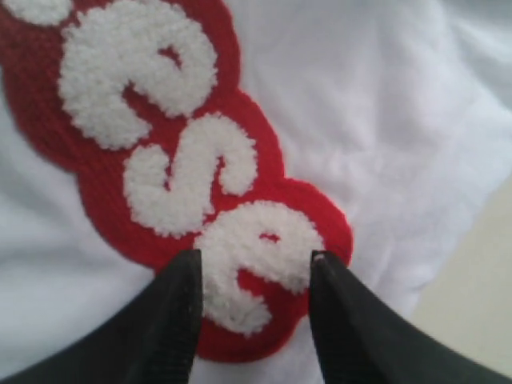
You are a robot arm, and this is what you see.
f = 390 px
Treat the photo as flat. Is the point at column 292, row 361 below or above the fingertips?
below

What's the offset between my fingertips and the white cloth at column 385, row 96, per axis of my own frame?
5.0 centimeters right, then 4.6 centimeters up, then 5.8 centimeters forward

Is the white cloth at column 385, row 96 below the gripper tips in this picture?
no

